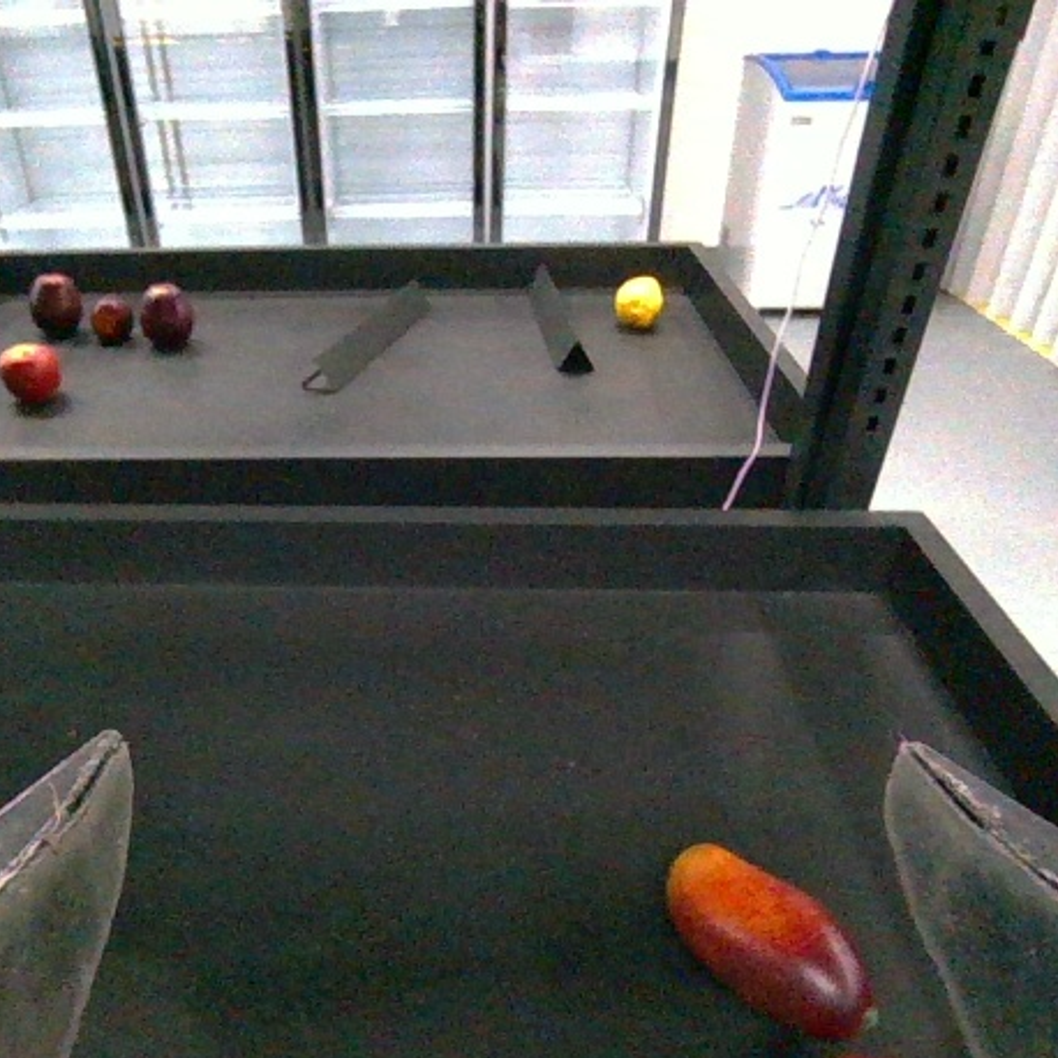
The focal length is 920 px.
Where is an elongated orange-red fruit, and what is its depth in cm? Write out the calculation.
Location: (768, 936)
Edge pixels: (737, 994), (800, 889)
Apparent span = sqrt((800 - 737)^2 + (994 - 889)^2) = 122 px
Actual span: about 6.6 cm
Depth = focal length * actual span / apparent span = 920 * 6.6 / 122 = 49.8 cm
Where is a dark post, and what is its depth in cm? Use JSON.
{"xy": [895, 232], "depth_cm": 69.1}
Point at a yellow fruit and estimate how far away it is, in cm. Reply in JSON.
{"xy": [638, 303], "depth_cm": 134.6}
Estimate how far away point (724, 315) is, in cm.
129.5
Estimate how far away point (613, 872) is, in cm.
57.0
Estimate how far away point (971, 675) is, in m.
0.686
